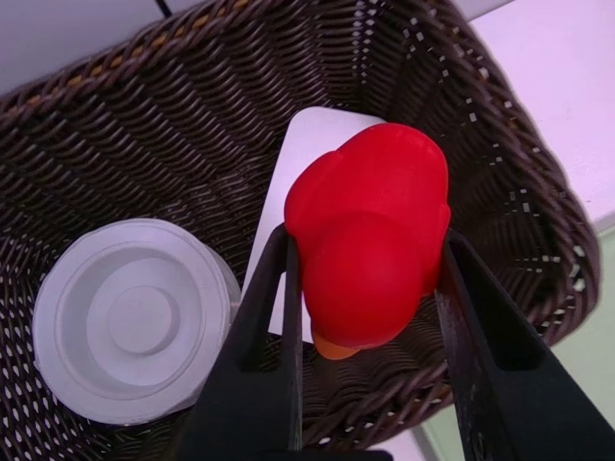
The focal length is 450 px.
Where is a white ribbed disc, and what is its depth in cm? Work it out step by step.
Position in the image: (135, 320)
Endpoints: (81, 416), (176, 225)
Apparent span = sqrt((176 - 81)^2 + (416 - 225)^2) = 213 px
True span: about 10.7 cm
Distance = focal length * true span / apparent span = 450 * 10.7 / 213 = 22.6 cm
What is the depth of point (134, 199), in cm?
27.6
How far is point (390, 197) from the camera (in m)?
0.100
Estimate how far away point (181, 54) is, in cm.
20.6
